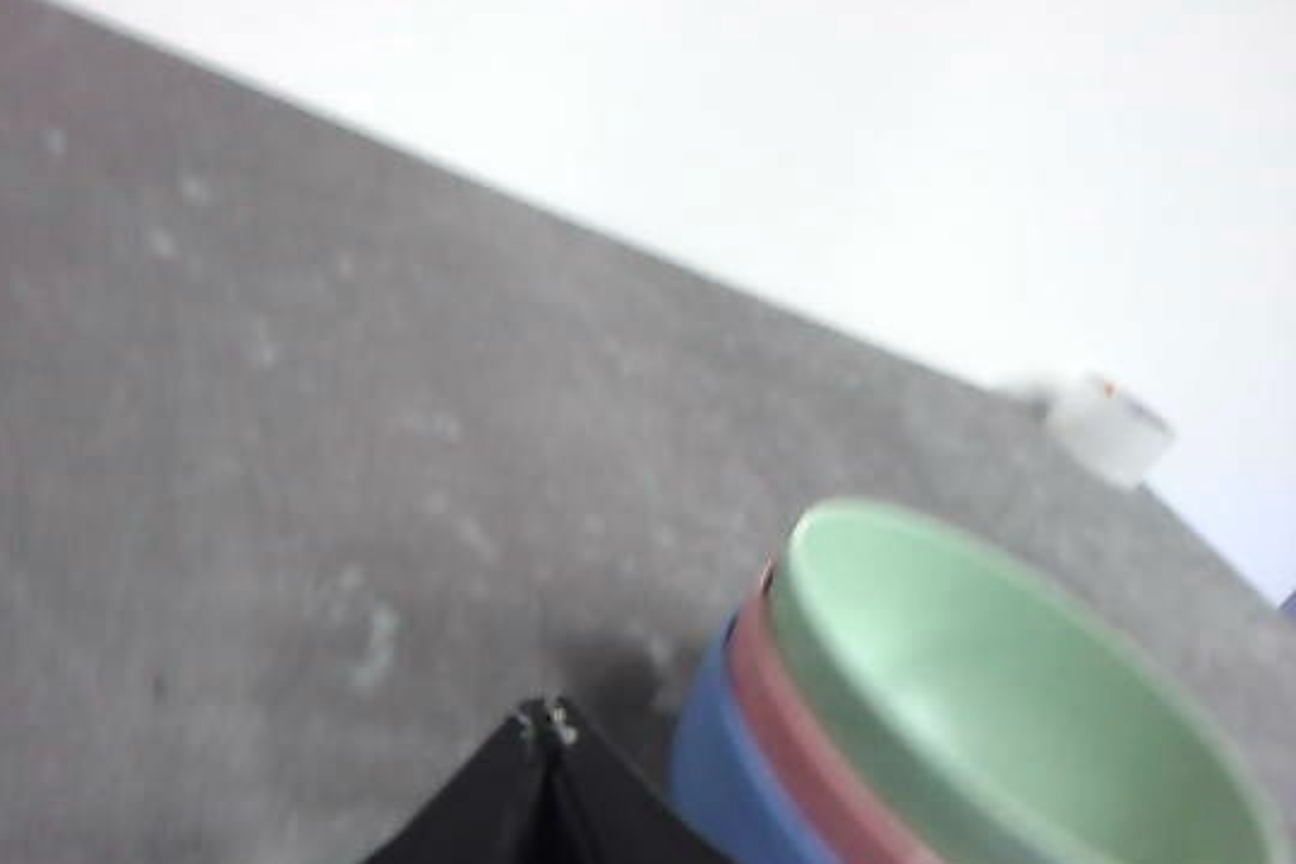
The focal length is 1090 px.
How long do you think the small white roll is? A rough figure will do. Reply in plain English.

Roughly 119 millimeters at its longest.

How far into the scene is the red bowl at pixel (826,781), counting from the camera? A rough figure will do. Reply in plain English.

Looks like 251 millimeters.

Compute the depth of the green bowl at pixel (1006,718) in camera coordinates. A rough figure will do. Reply in plain English.

I'd estimate 366 millimeters.

Give me the direct distance from the small white roll at pixel (1105,426) to the red bowl at pixel (826,781). A rough figure will do. Reply in plain English.

Best guess: 941 millimeters.

